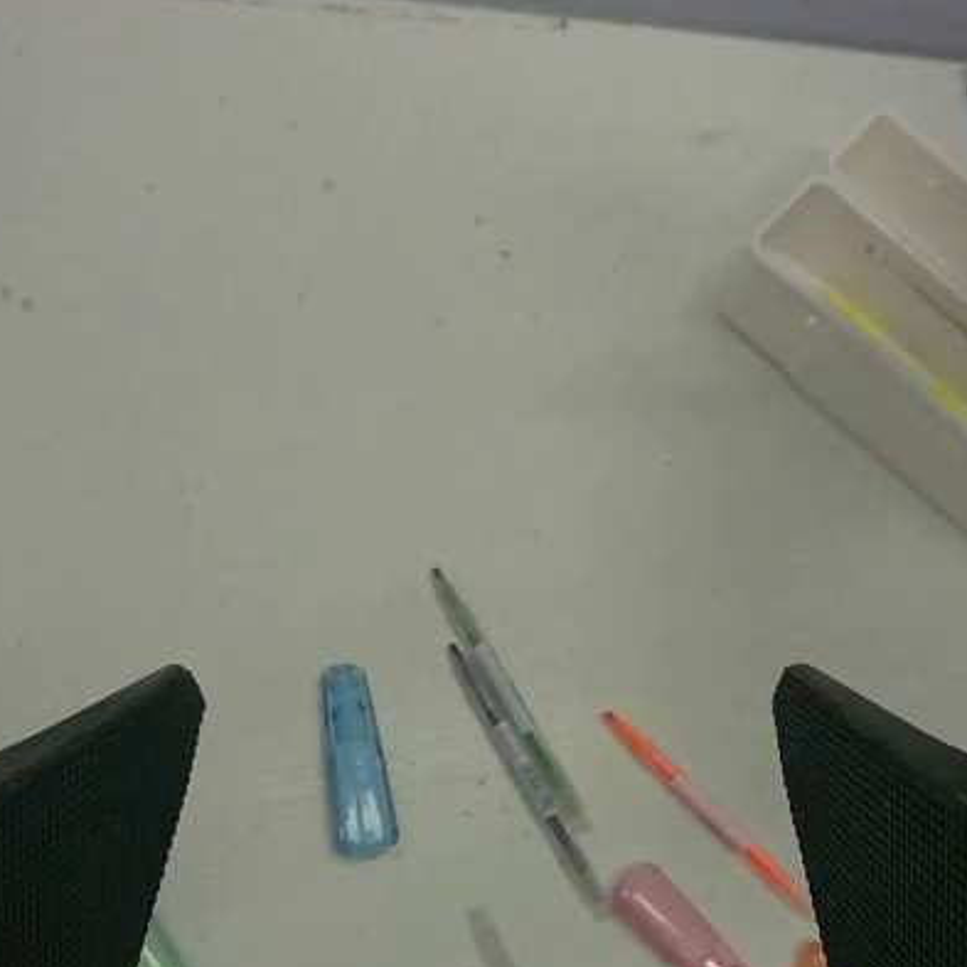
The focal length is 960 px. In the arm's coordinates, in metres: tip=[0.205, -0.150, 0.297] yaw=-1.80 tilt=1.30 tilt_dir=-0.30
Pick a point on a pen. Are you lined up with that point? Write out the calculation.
Pen: pixel (500, 690)
Where the gripper would land if it went straight down: (314, 925)
Gap right in the image ~ 0.077 m
Gap up in the image ~ 0.108 m
Image right, in the arm's axes = (cos(yaw), sin(yaw)) = (cos(-1.80), sin(-1.80)) = (-0.227, -0.974)
Image up, in the arm's axes = (-sin(yaw), cos(yaw)) = (0.974, -0.227)
Move = gap right * image right + gap up * image up = 0.077 * (-0.227, -0.974) + 0.108 * (0.974, -0.227) = (0.088, -0.100) m
Goal = tip + move = (0.205, -0.150) + (0.088, -0.100) = (0.293, -0.250) m
Distance to move = sqrt(0.088**2 + (-0.100)**2) = 0.133 m
Lined up (within 0.02 m)? 0.133 >= 0.02, so no
